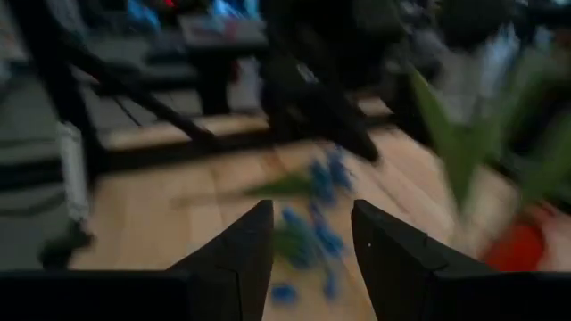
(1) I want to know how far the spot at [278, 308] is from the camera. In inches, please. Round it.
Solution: 13 inches.
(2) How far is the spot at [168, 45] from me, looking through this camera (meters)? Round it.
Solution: 0.95 meters.
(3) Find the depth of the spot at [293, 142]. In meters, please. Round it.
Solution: 0.64 meters.
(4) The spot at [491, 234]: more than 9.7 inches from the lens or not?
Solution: Yes.
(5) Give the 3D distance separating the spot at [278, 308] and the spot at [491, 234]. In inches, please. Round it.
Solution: 13 inches.
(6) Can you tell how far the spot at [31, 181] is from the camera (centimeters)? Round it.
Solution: 49 centimeters.
